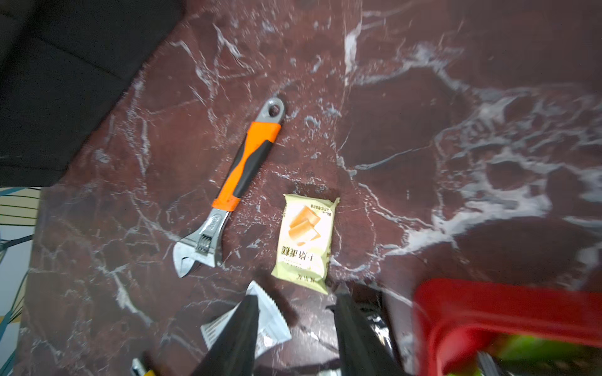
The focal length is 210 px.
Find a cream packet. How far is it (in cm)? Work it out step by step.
Position in the image: (308, 218)
Opposite edges: (299, 284), (310, 198)
Span in the image = sqrt((310 - 299)^2 + (284 - 198)^2) = 87 px
Physical span ≈ 7.0 cm
Depth = focal length * physical span / span in the image = 210 * 7.0 / 87 = 16.9 cm
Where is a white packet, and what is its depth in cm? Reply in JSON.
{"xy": [272, 328], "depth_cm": 19.1}
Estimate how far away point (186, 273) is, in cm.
22.7
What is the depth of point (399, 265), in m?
0.173
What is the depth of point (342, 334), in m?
0.085
